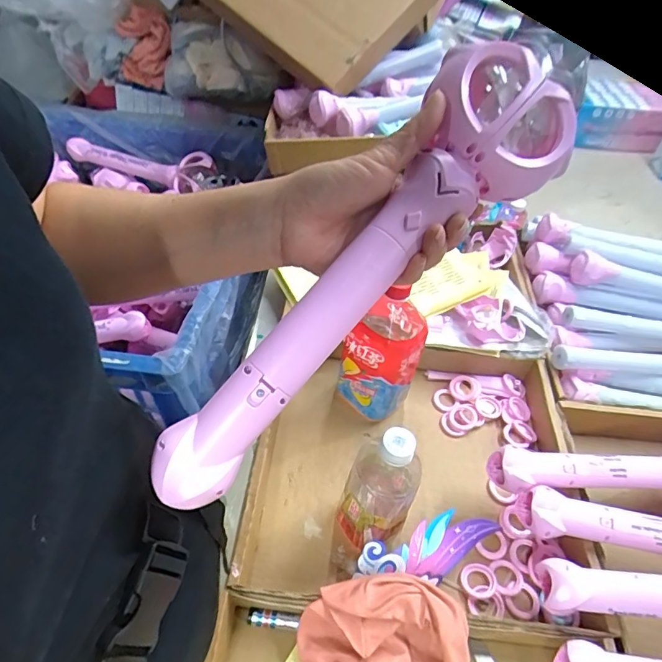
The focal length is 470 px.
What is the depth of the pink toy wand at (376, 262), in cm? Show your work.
Opposite edges: (532, 50), (187, 510)
True span ~ 34.2 cm
Span in pixels = sqrt((532 - 187)**2 + (510 - 50)**2) = 575 px
Distance from the camera = focal length * true span / span in pixels = 470 * 34.2 / 575 = 28.0 cm
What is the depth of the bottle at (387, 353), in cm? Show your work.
Opposite edges: (408, 286), (358, 413)
True span ~ 17.4 cm
Span in pixels = sqrt((408 - 358)**2 + (413 - 286)**2) = 136 px
Distance from the camera = focal length * true span / span in pixels = 470 * 17.4 / 136 = 60.1 cm
